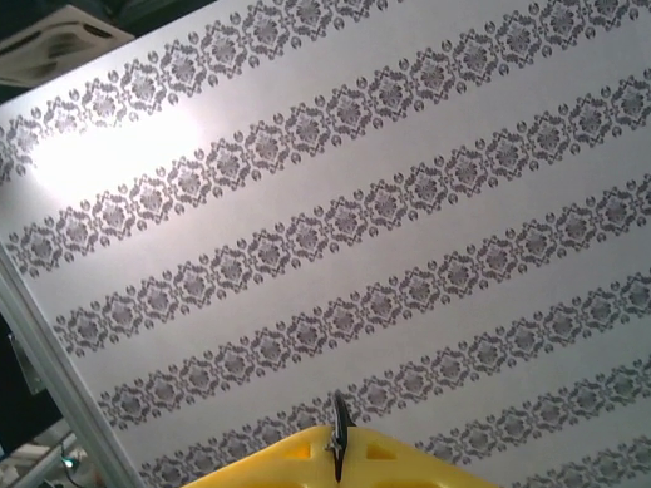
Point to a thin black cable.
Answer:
[338, 423]

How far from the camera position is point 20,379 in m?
0.821

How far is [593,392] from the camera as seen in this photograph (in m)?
0.742

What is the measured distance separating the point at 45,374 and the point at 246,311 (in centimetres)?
31.2

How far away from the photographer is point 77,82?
66.1cm

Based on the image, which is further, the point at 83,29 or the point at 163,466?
the point at 83,29

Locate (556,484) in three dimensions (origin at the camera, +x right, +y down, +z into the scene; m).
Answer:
(0.377, 0.393, 0.773)

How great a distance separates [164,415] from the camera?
75.7 centimetres

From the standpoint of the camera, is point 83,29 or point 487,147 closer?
point 487,147

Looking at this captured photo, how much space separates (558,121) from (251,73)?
16.40 inches

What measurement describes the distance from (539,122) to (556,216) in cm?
13.3

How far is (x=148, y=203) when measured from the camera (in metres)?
0.693

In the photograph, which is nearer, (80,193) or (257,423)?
(80,193)

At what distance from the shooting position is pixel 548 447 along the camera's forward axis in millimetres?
760

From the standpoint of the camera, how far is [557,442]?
0.759 meters

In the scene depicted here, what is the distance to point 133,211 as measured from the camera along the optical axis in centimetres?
69.5

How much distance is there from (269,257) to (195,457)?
0.349 m

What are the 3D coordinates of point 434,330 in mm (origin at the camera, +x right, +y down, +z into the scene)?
(162, 129, 726)
